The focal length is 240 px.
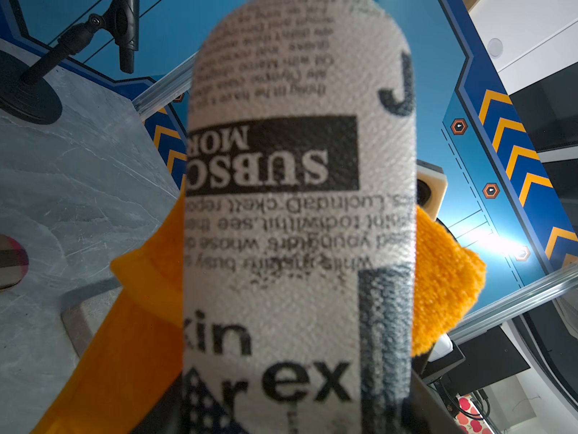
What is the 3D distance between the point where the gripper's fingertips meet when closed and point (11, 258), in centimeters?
34.6

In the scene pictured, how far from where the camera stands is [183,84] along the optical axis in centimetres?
71.9

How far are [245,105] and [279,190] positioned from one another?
21 millimetres

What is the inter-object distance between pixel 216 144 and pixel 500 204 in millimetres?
880

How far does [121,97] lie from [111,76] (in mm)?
51

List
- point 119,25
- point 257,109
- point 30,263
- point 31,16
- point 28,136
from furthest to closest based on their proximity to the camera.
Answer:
point 31,16 → point 28,136 → point 119,25 → point 30,263 → point 257,109

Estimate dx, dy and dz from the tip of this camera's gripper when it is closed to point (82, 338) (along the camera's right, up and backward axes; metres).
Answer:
(-0.257, -0.091, -0.216)

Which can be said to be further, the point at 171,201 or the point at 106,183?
the point at 171,201

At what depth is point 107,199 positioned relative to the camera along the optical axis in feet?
1.54

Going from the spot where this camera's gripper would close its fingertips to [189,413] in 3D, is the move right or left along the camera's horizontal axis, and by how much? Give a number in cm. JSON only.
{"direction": "left", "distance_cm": 3.0}

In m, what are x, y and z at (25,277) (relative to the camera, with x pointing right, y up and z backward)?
(-0.314, -0.068, -0.305)

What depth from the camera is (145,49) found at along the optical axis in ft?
2.06

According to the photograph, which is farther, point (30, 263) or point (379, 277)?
point (30, 263)

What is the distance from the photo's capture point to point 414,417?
0.221 feet

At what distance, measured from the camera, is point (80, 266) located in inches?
14.47

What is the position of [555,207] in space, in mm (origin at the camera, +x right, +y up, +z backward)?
(753, 26, -652)

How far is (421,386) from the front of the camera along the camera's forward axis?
7.5 centimetres

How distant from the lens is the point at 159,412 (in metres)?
0.07

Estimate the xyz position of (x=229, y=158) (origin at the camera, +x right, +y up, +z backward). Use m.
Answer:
(-0.014, 0.013, -0.061)

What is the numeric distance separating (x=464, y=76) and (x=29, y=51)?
988 millimetres

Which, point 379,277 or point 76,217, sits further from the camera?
point 76,217

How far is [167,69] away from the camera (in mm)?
721

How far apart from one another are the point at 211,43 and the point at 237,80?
0.053 ft

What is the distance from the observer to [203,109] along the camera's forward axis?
6.5 centimetres

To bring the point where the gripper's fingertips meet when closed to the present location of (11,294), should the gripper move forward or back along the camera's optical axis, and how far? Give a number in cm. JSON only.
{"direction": "forward", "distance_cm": 19.1}

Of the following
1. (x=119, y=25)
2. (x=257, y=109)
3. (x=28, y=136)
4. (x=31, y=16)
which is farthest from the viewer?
(x=31, y=16)

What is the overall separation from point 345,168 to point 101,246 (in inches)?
18.91
